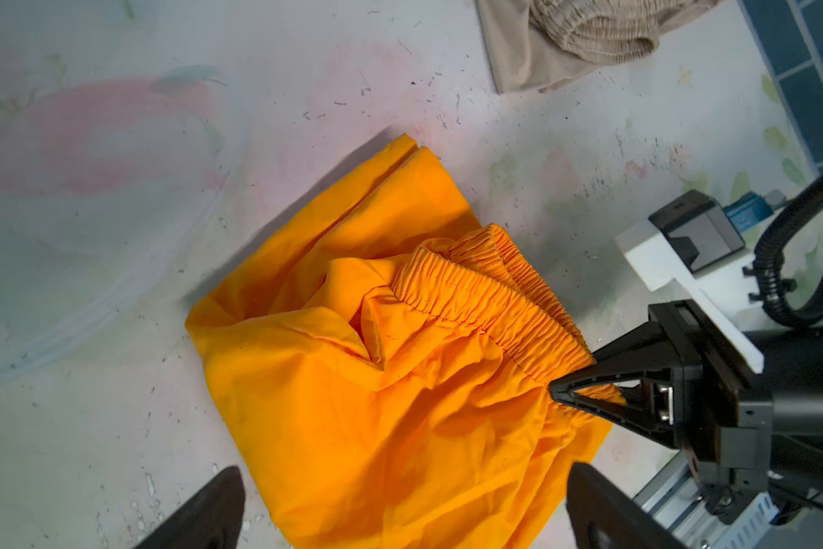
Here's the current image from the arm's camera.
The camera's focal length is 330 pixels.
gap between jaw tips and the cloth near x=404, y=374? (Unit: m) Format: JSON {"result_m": 0.155}
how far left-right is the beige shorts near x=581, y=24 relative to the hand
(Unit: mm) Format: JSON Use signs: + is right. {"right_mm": 165}
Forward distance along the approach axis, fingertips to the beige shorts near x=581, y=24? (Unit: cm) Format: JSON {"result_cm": 30.3}
